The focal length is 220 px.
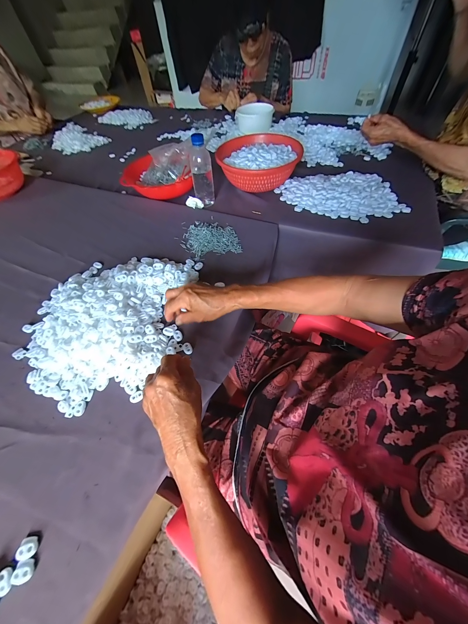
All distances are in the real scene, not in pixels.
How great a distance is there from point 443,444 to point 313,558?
143 millimetres

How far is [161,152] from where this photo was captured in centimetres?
64.1

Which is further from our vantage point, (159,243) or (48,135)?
(48,135)

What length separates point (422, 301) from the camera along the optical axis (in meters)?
0.257

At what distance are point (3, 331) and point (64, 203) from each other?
46.1 centimetres

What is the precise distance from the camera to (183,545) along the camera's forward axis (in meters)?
0.285

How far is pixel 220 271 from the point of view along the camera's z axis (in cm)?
51.8

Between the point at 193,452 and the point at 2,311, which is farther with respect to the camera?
the point at 2,311

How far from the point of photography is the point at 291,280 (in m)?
0.387

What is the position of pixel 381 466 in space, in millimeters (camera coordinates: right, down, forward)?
(124, 131, 189)

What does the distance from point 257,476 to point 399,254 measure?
1.953ft

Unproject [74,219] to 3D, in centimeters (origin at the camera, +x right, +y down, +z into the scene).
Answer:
(-46.9, -27.3, 66.1)

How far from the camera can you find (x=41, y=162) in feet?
3.241

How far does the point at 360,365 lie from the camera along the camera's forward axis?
0.941 ft

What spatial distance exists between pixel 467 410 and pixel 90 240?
75.7 cm

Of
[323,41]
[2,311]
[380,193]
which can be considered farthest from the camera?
[323,41]

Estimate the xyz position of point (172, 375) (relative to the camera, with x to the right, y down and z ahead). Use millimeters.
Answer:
(-75, 77, 272)

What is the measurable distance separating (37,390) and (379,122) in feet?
3.417

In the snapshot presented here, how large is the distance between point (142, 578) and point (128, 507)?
21.59 inches

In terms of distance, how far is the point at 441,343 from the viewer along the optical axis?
0.221 metres

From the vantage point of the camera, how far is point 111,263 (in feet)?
1.780

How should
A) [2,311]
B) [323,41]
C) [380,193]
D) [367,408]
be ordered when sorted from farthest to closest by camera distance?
[323,41] > [380,193] > [2,311] > [367,408]
